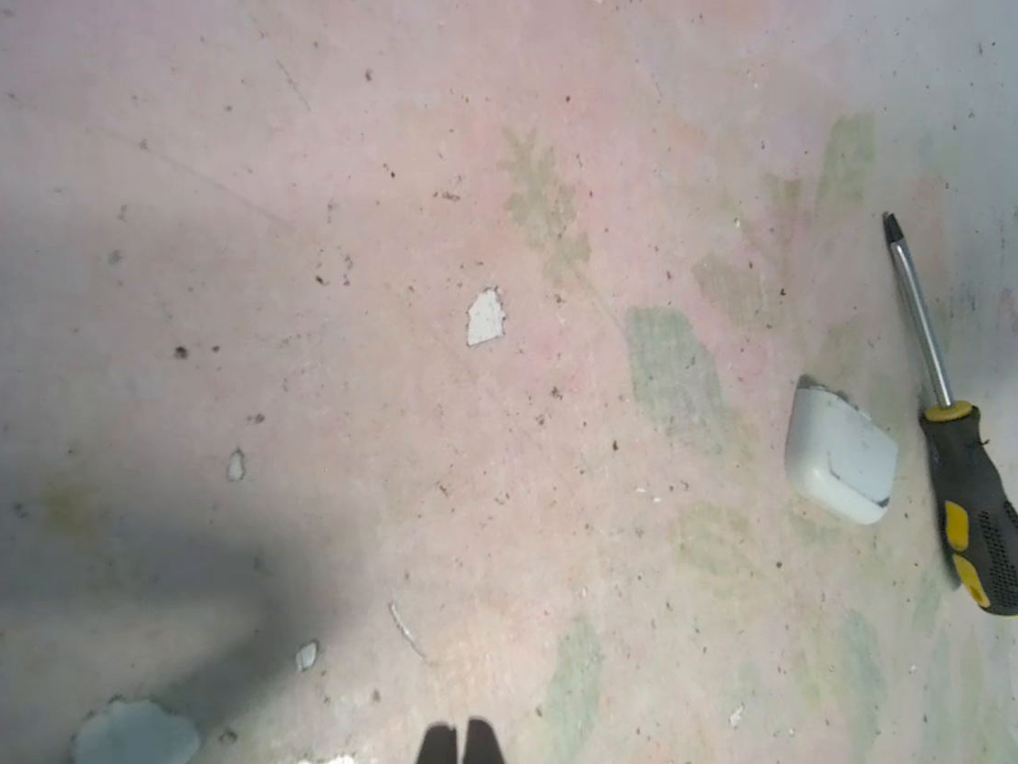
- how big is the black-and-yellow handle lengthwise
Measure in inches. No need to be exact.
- 3 inches
